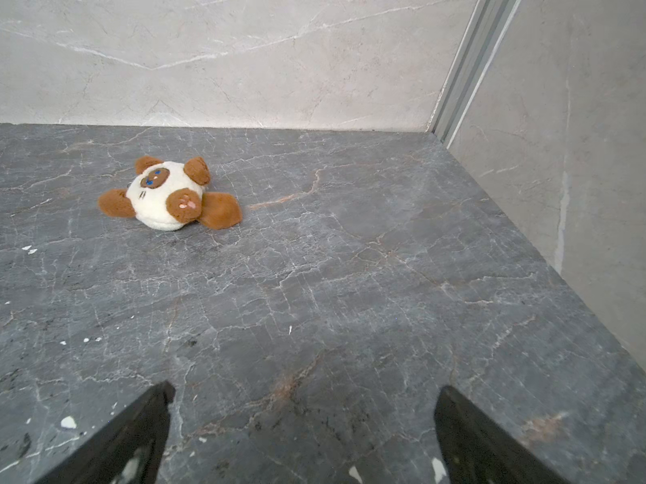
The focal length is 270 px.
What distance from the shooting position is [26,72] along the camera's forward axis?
1.018 feet

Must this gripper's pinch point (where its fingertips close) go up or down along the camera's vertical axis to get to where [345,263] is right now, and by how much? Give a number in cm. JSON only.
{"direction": "up", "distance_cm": 3.2}

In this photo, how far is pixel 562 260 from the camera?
0.325 metres

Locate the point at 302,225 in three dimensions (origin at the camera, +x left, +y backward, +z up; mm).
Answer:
(22, -269, 16)

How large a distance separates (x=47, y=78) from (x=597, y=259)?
661 mm

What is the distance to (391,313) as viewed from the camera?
8.63 inches

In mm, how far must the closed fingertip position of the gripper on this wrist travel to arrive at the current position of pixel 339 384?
94

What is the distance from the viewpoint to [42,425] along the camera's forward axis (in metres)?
0.140

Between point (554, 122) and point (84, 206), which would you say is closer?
point (84, 206)

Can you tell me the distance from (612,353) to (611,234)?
12.1 centimetres

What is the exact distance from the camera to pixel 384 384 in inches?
7.20

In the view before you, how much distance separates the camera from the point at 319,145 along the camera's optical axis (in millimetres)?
379

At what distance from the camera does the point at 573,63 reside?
304 mm

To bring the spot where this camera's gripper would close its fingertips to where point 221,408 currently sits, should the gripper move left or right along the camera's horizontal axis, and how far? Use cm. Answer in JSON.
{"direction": "left", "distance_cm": 5.4}

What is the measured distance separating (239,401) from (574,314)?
0.278 metres

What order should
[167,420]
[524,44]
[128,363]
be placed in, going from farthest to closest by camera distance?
1. [524,44]
2. [128,363]
3. [167,420]

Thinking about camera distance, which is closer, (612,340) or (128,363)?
(128,363)

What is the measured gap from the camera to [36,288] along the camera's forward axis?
189 millimetres

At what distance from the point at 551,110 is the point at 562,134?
3.1cm

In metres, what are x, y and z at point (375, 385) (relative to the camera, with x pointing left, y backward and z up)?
(-0.034, -0.182, -0.089)

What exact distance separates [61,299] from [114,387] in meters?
0.083

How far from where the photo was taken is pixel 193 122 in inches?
15.44

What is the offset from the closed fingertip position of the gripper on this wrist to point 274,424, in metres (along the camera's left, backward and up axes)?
(0.022, -0.064, -0.051)

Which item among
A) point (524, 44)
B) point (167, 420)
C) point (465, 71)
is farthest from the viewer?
point (465, 71)

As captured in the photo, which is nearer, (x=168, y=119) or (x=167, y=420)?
(x=167, y=420)

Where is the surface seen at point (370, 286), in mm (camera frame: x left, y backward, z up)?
(-39, -233, -35)

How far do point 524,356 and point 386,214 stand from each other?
160 mm
